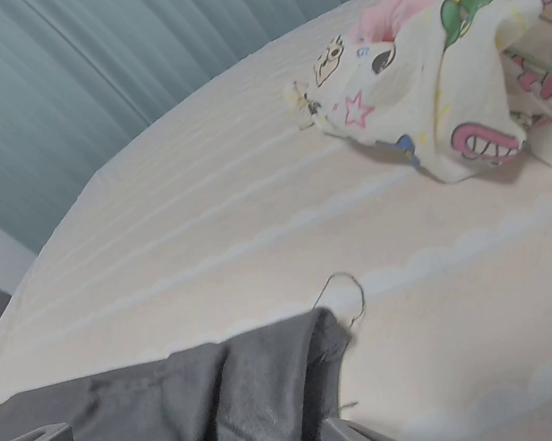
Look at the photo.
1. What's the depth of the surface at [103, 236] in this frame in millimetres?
About 423mm
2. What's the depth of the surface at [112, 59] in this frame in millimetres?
About 1208mm
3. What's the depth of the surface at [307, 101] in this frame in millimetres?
About 282mm
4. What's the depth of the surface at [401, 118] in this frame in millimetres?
About 174mm
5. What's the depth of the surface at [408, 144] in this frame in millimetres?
About 178mm
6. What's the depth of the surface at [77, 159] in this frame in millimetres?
About 1480mm
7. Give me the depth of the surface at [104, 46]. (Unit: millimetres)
About 1161mm
